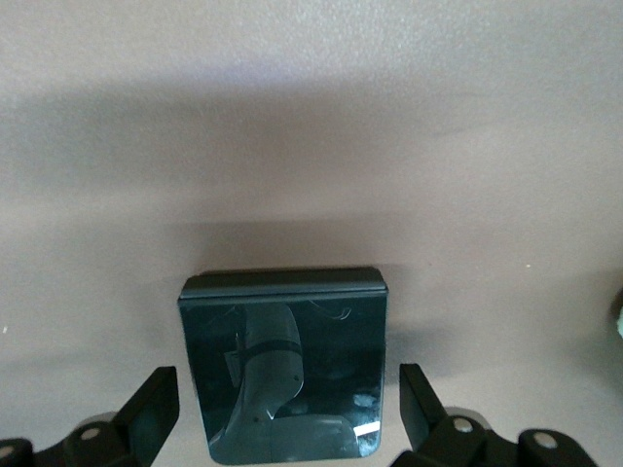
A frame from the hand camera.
How far away does the spot at x=60, y=215 sit from the point where this was shot in centimeters?
Roughly 12.9 centimetres

hey which is further back, the spot at x=288, y=69 or the spot at x=19, y=322
The spot at x=19, y=322

What's the range from the camera to the black glossy phone at x=283, y=365 in centimeters?
Roughly 13.5 centimetres

How much is the distance from the spot at x=60, y=215 to the black glossy phone at x=283, y=365 in centimeters?
Roughly 9.4 centimetres

